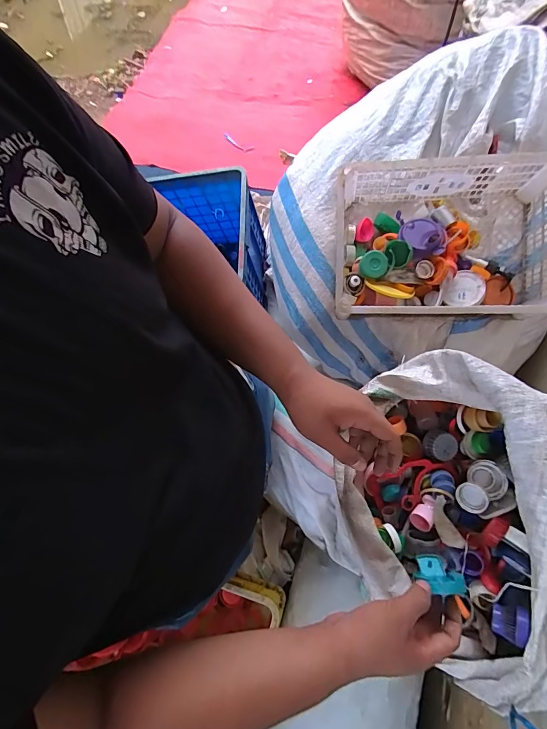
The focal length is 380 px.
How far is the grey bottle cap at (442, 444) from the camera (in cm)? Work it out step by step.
Opposite edges: (422, 446), (458, 446)
True span ≈ 5.4 cm
Apparent span = 458 - 422 = 36 px
Distance from the camera = focal length * true span / apparent span = 380 * 5.4 / 36 = 57.0 cm
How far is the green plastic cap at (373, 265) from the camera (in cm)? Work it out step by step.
Opposite edges: (358, 266), (389, 266)
True span ≈ 6.3 cm
Apparent span = 389 - 358 = 31 px
Distance from the camera = focal length * true span / apparent span = 380 * 6.3 / 31 = 77.2 cm
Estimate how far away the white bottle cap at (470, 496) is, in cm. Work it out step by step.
Opposite edges: (456, 488), (487, 508)
True span ≈ 5.0 cm
Apparent span = sqrt((487 - 456)^2 + (508 - 488)^2) = 37 px
Distance from the camera = focal length * true span / apparent span = 380 * 5.0 / 37 = 51.4 cm
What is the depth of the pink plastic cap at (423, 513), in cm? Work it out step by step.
Opposite edges: (425, 494), (425, 532)
True span ≈ 5.4 cm
Apparent span = 532 - 494 = 38 px
Distance from the camera = focal length * true span / apparent span = 380 * 5.4 / 38 = 54.0 cm
